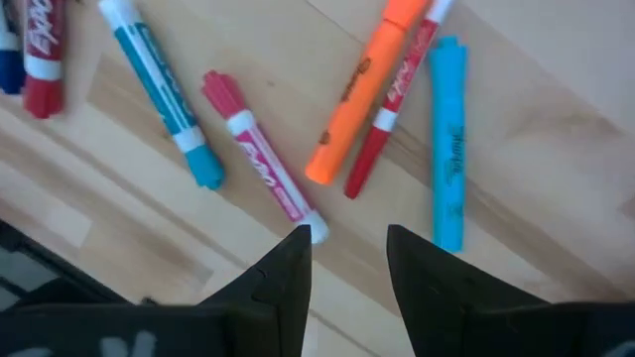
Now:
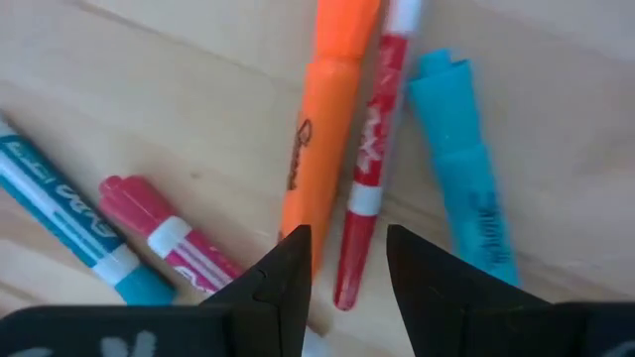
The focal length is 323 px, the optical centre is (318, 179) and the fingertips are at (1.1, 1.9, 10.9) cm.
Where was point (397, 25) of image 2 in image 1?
[433, 16]
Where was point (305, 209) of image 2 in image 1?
[349, 115]
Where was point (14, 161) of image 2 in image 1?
[144, 42]
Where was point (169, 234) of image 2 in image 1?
[244, 120]
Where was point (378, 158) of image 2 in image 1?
[401, 94]
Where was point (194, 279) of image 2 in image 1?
[255, 154]
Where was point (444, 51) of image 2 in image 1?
[455, 36]
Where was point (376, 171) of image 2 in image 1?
[398, 102]
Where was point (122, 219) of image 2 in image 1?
[213, 102]
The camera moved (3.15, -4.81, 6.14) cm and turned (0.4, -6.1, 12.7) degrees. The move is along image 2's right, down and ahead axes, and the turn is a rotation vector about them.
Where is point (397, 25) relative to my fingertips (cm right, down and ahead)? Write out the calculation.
Same point in image 1: (433, 16)
Lens distortion: small
With the camera's turn undone = (433, 16) rotated by (-0.4, 6.1, -12.7) degrees = (432, -13)
Parallax in y = -13 - 25 = -38 px
Pixels from centre = -13 - 179 = -192 px
Depth = (focal length * move down - pixels from centre * move ahead) / parallax = (323 * (-4.81) - (-192) * 6.14) / (-38) = (-1553.63 - (-1178.88)) / (-38) = -374.75 / (-38) = 9.9 cm
Right of the camera = (x - centre x) * depth / focal length = (397 - 318) * 9.9 / 323 = 2.4 cm
Down from the camera = (y - centre y) * depth / focal length = (25 - 179) * 9.9 / 323 = -4.7 cm
Offset = (right, down, depth) - fingertips = (2.4, -4.7, 9.9) - (1.1, 1.9, 10.9) = (1.3, -6.6, -1.0) cm
Between the fingers? no
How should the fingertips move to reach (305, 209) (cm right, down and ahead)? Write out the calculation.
Same point in image 1: (349, 115)
Lens distortion: small
With the camera's turn undone = (349, 115) rotated by (-0.4, 6.1, -12.7) degrees = (369, 107)
Parallax in y = 107 - 209 = -102 px
Pixels from centre = 107 - 179 = -72 px
Depth = (focal length * move down - pixels from centre * move ahead) / parallax = (323 * (-4.81) - (-72) * 6.14) / (-102) = (-1553.63 - (-442.08)) / (-102) = -1111.55 / (-102) = 10.9 cm
Right of the camera = (x - centre x) * depth / focal length = (305 - 318) * 10.9 / 323 = -0.4 cm
Down from the camera = (y - centre y) * depth / focal length = (209 - 179) * 10.9 / 323 = 1.0 cm
Offset = (right, down, depth) - fingertips = (-0.4, 1.0, 10.9) - (1.1, 1.9, 10.9) = (-1.5, -0.9, 0.0) cm
Between the fingers? yes
